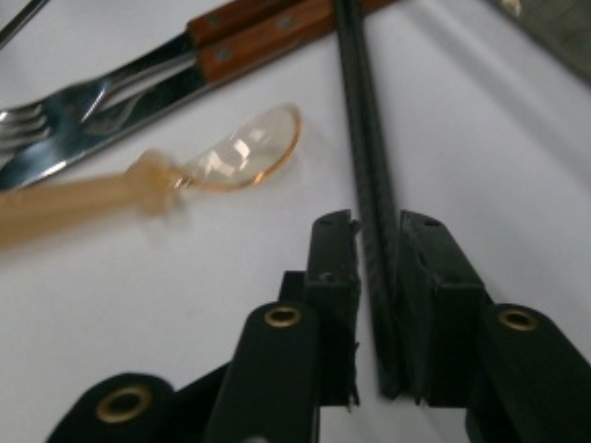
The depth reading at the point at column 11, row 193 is 5.9in.
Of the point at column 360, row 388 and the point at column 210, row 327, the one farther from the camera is the point at column 210, row 327.
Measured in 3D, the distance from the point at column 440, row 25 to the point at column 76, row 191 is 5.8in.
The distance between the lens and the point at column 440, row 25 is 6.8in.
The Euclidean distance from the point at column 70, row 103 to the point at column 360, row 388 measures 5.9in.
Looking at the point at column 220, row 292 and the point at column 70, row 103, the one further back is the point at column 70, row 103.
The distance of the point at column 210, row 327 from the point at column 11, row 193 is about 3.1in.
